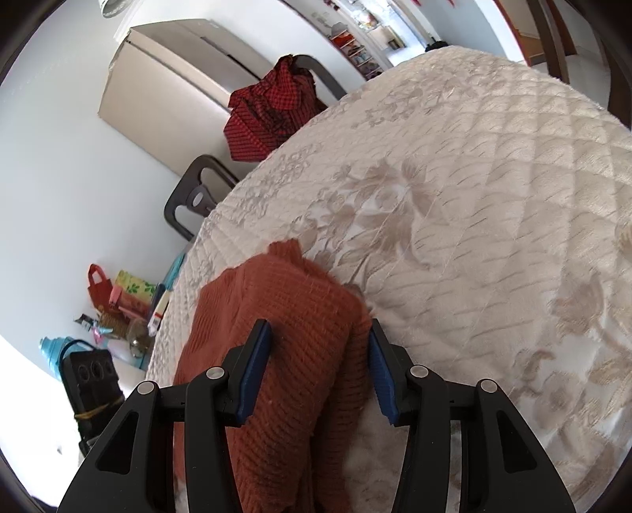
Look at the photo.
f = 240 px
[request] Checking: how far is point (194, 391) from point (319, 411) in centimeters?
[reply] 5.5
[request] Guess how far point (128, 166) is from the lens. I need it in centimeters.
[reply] 94.2
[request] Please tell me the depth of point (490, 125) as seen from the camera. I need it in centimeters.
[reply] 11.9
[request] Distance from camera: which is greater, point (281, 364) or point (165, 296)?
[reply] point (165, 296)
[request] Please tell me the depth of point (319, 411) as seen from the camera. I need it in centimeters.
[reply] 9.2
